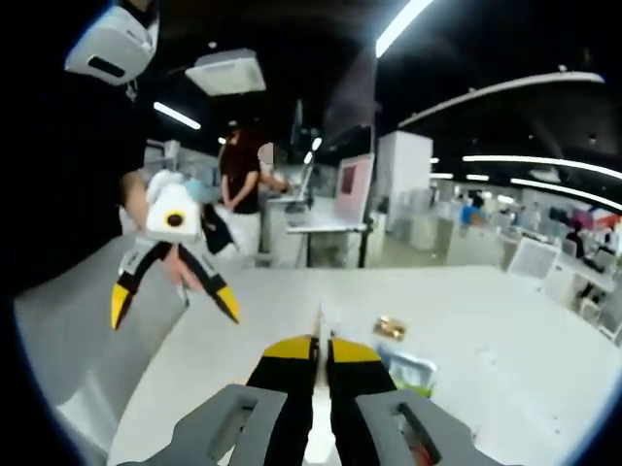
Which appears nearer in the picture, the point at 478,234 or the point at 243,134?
the point at 243,134

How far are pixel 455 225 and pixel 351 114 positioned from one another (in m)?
2.615

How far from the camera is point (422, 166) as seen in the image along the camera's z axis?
391.4 cm

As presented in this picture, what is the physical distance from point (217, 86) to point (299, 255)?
8.759ft

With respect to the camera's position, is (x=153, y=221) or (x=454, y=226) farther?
(x=454, y=226)

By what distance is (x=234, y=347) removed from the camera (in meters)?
0.293

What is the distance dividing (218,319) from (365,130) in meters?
0.589

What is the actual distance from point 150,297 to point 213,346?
0.178 metres

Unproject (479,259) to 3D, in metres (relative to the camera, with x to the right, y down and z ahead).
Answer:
(1.968, 0.204, 2.060)

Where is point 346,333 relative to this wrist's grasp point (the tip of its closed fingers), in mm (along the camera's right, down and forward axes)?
(31, 113, 230)

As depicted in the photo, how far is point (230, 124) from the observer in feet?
13.457

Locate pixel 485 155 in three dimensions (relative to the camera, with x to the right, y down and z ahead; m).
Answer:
(3.881, -2.111, 3.479)

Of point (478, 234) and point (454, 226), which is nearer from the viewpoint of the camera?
point (478, 234)

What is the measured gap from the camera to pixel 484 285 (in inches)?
22.16

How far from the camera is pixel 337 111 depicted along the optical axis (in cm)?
73.8

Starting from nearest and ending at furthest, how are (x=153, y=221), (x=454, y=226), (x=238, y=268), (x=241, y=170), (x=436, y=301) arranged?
1. (x=153, y=221)
2. (x=436, y=301)
3. (x=238, y=268)
4. (x=241, y=170)
5. (x=454, y=226)

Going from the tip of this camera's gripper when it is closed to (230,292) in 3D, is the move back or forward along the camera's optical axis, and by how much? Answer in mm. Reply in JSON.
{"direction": "forward", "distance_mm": 116}

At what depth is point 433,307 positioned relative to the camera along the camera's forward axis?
45.3 centimetres

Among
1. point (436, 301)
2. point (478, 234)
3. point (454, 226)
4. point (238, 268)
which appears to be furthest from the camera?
point (454, 226)

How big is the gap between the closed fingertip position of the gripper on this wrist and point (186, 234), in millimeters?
216

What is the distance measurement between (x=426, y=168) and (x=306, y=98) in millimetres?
2879

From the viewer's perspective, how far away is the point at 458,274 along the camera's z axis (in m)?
0.670

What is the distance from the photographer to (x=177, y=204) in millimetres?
193

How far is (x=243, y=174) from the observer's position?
1.374 metres

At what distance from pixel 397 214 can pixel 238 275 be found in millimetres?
3964

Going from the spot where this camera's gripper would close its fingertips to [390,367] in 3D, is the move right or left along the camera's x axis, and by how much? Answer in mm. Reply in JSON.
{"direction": "right", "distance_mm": 93}

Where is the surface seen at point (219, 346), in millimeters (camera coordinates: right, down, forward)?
(-177, 174, 286)
